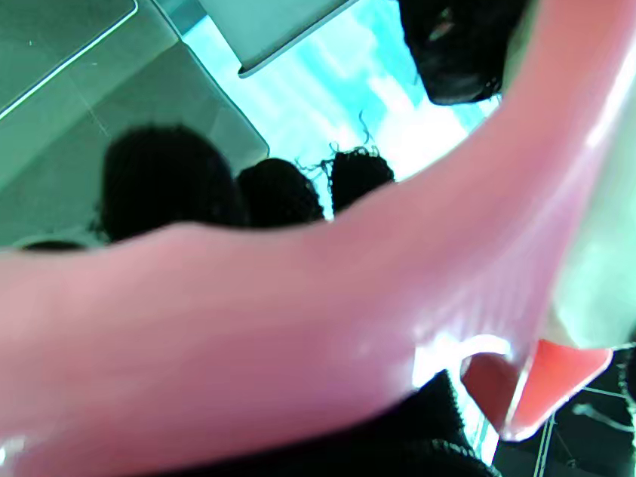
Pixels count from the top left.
Pixel <115, 99> vs pixel <310, 140>: is the first one farther from the camera? (Y/N)

N

From the viewpoint of this shot, is pixel <43, 43> under 0.63 m away? (Y/N)

Y

Depth to pixel <360, 115>, please. Reply in plain English.

Around 0.663 m.

Please tell me the depth of pixel <299, 4> as seen from the camera. Reply in plain English.

That's 0.315 m.

Is pixel <27, 10> or is pixel <253, 154> the farther one from the camera? Reply in plain English.

Pixel <253, 154> is farther.

Measure pixel <43, 43> to pixel <310, 140>, straight line. Reply in plain English.

They're about 0.317 m apart.

